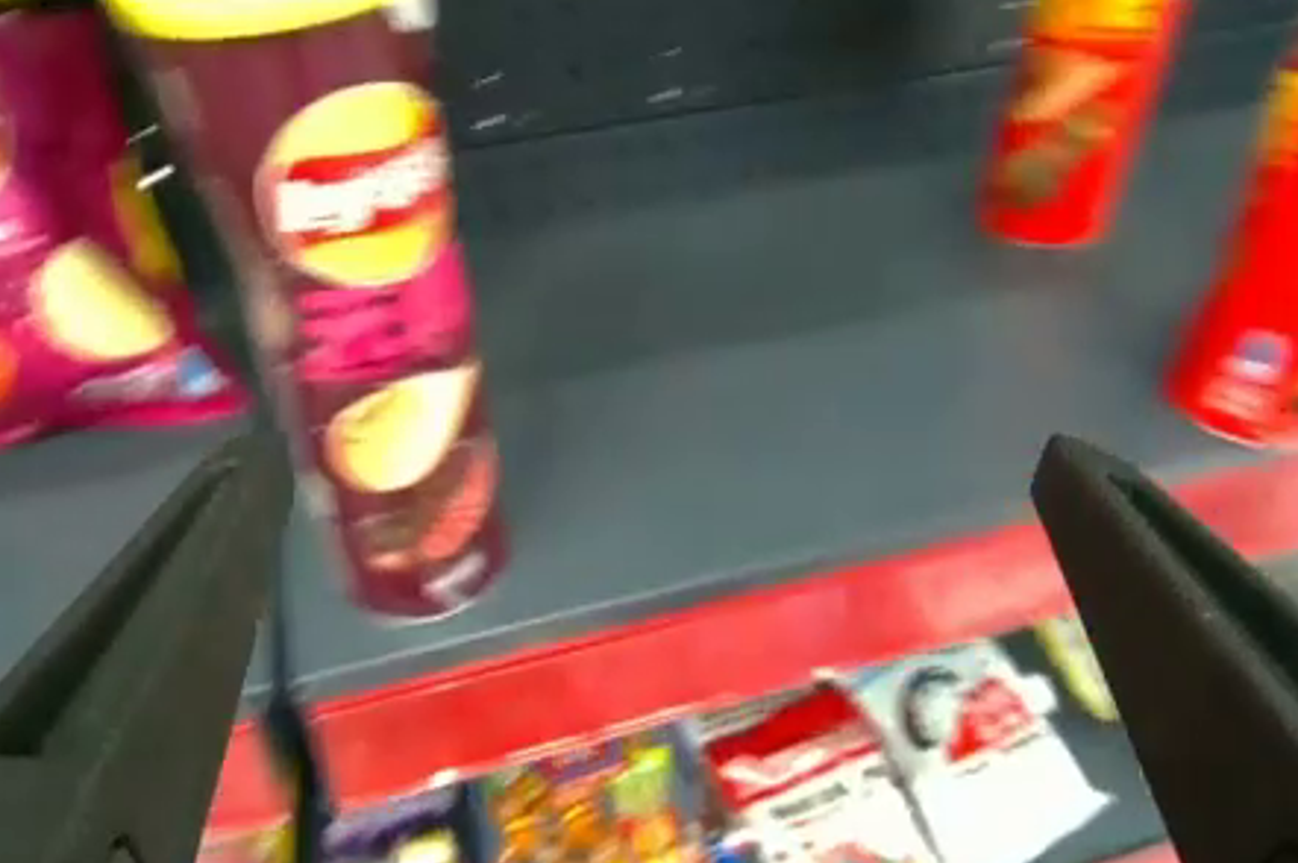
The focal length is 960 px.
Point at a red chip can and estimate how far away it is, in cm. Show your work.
Location: (1111, 7)
Edges: (1017, 74), (1146, 117)
Span in the image = √((1146 − 1017)² + (117 − 74)²) = 136 px
Physical span ≈ 6.3 cm
Depth = focal length × physical span / span in the image = 960 × 6.3 / 136 = 44.5 cm
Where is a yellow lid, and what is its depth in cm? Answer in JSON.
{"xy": [236, 16], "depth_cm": 19.3}
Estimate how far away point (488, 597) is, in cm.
33.7
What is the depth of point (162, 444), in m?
0.41
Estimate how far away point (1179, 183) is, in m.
0.54
